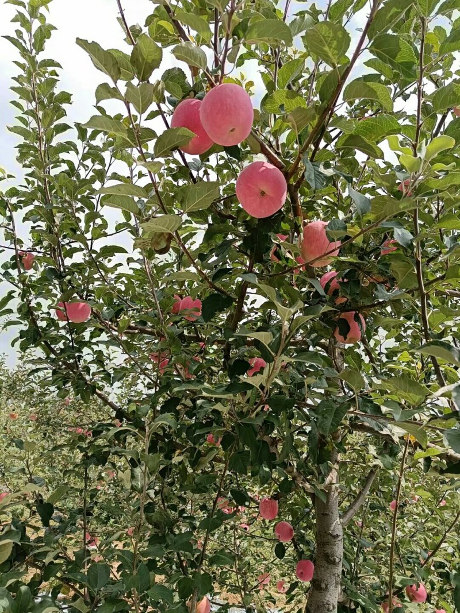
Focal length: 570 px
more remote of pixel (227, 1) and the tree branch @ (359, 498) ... the tree branch @ (359, 498)
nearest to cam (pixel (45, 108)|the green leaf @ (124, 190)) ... the green leaf @ (124, 190)
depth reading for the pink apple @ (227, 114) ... 0.842 metres
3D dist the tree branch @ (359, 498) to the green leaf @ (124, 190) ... 1.090 metres
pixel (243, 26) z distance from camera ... 0.855 metres
